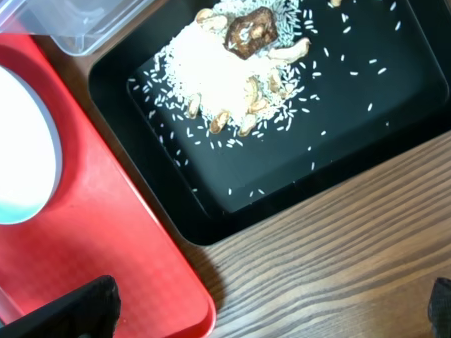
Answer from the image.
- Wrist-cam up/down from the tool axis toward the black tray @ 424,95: Up.
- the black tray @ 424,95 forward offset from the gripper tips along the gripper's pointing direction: 19.0 centimeters.
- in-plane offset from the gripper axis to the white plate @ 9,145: Left 29.4 centimeters / down 4.7 centimeters.
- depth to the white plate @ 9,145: 35.5 centimeters.
